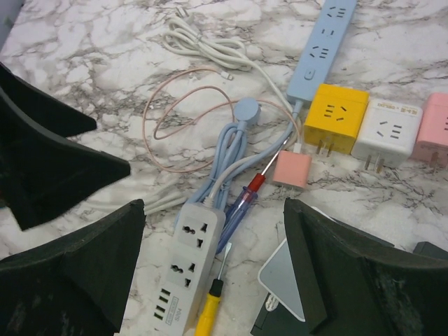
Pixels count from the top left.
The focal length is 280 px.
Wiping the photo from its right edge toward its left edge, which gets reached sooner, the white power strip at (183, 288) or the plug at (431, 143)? the plug
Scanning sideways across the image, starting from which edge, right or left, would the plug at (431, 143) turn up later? left
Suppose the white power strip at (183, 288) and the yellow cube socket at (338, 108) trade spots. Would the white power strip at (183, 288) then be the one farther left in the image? no
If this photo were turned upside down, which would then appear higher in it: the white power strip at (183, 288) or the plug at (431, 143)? the white power strip
